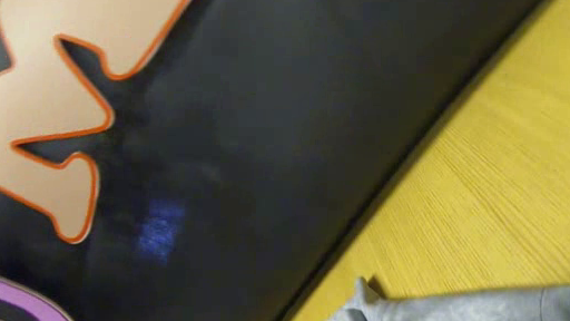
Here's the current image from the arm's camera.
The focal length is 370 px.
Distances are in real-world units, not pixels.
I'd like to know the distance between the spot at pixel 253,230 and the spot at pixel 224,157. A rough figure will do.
108 mm
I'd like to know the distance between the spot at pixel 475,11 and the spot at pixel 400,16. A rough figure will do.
84 mm
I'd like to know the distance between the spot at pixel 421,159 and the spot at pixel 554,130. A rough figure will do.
177 mm
